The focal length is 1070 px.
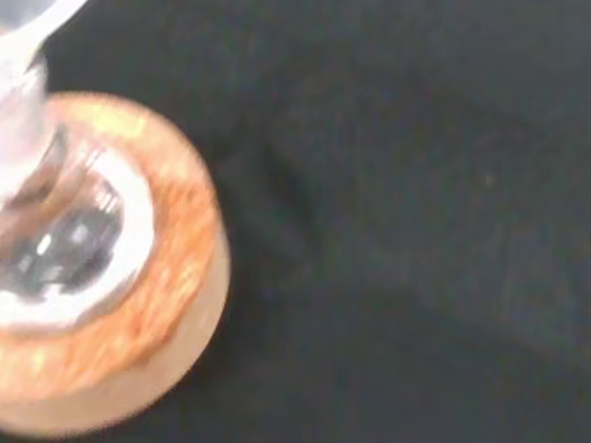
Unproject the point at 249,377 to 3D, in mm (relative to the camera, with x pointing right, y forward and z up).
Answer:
(-12, 280, -40)

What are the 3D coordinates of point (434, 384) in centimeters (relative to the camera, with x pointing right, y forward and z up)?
(3.6, 27.6, -4.2)

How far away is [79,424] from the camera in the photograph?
26.9 cm

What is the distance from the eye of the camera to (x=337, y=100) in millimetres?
319

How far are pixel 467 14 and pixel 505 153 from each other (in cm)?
5.2

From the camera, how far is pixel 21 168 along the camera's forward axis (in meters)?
0.234

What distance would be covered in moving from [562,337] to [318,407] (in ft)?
0.219

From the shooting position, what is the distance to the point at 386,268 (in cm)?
29.2

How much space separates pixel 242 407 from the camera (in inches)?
10.89

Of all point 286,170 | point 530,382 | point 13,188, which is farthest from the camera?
point 286,170

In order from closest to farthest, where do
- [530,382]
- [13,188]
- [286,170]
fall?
[13,188] < [530,382] < [286,170]

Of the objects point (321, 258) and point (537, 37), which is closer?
point (321, 258)

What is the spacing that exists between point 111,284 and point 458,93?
4.87 inches

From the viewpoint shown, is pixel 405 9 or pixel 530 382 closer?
pixel 530 382

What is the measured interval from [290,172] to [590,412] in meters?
0.106

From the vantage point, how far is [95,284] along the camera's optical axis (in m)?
0.253

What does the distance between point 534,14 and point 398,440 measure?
14.3 centimetres

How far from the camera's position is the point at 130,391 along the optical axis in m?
0.265

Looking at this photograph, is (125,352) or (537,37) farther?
(537,37)

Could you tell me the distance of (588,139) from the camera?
0.308m

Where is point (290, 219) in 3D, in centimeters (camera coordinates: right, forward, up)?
(-0.1, 30.1, 0.0)

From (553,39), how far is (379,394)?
0.127m

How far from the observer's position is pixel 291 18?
13.14 inches
